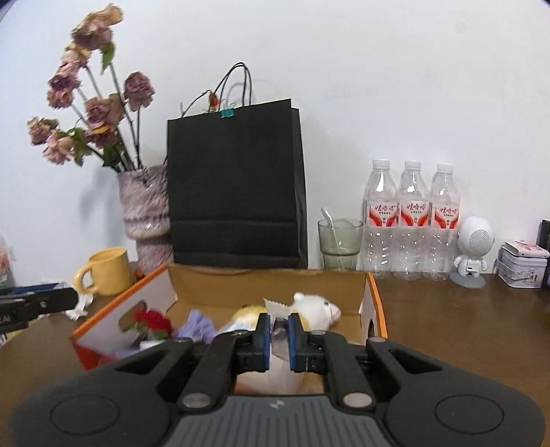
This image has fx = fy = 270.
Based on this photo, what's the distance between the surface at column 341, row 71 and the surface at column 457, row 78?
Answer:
That's roughly 9.6in.
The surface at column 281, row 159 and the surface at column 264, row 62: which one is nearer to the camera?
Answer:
The surface at column 281, row 159.
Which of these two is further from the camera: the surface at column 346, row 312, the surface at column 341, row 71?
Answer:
The surface at column 341, row 71.
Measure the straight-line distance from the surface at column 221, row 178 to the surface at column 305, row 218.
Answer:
It comes to 6.9in.
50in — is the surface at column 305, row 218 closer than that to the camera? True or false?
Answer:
True.
